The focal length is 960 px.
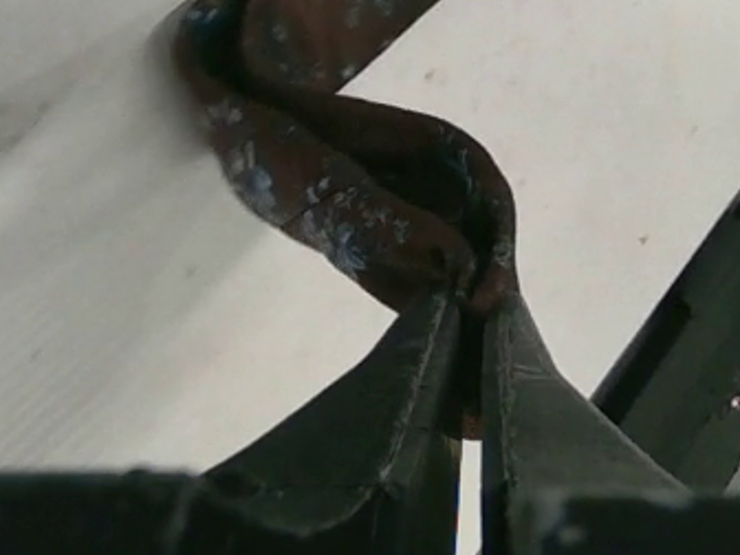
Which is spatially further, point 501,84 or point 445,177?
point 501,84

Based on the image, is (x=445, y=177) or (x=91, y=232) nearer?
(x=445, y=177)

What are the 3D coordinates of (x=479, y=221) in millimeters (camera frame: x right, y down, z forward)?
(18, -9, 156)

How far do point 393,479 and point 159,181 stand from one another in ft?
0.478

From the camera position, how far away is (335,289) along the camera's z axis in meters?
0.257

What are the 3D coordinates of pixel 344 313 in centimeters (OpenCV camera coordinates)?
(-0.6, 0.9, 26.1)

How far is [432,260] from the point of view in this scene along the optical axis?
0.154 m

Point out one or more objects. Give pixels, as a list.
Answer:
- tie (353,133)

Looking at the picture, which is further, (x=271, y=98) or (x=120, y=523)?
(x=271, y=98)

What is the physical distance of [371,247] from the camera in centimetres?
15.8

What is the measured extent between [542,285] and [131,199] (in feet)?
0.530

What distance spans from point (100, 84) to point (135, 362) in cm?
6.2

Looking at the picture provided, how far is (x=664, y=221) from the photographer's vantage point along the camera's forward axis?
0.373m

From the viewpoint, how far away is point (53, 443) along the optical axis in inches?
8.39

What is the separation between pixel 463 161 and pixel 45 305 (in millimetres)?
94

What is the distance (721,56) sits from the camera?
0.370m

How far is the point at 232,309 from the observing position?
0.235 metres

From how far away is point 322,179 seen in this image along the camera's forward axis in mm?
168
